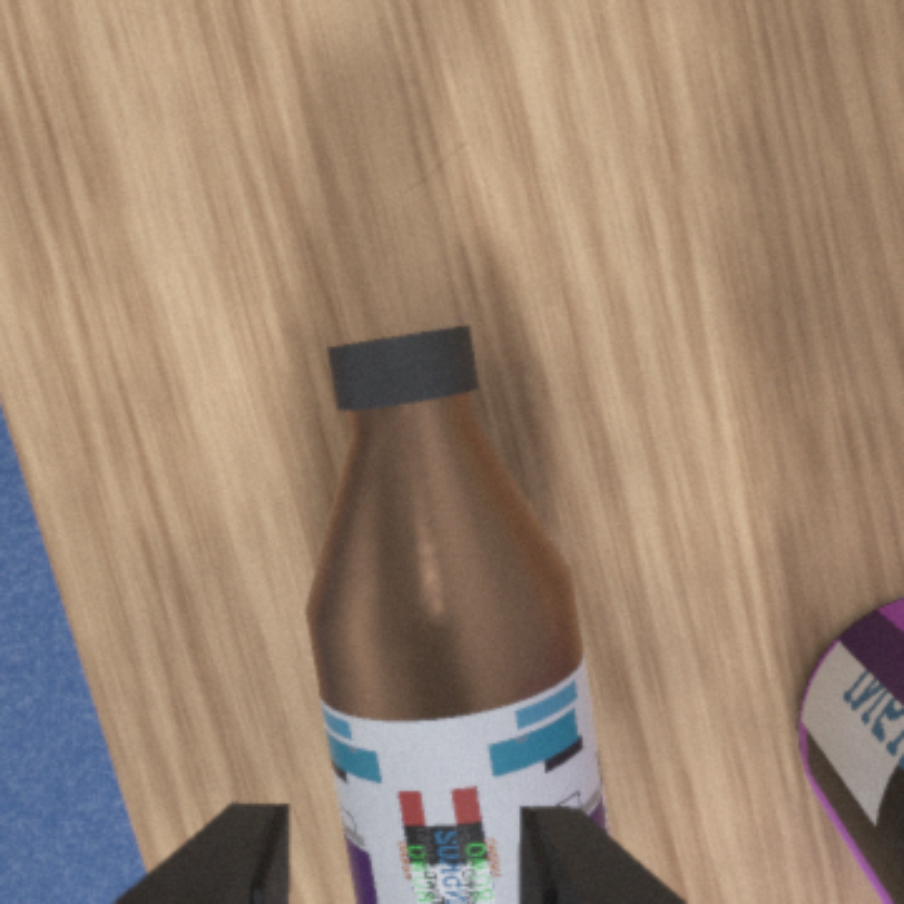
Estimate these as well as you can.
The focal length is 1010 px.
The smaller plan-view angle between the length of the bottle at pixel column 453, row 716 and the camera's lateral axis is 81 degrees.
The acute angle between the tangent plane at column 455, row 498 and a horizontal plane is 35 degrees.
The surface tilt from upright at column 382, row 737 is 65 degrees.
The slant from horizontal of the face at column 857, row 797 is 90 degrees.
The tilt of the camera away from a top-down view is 9 degrees.
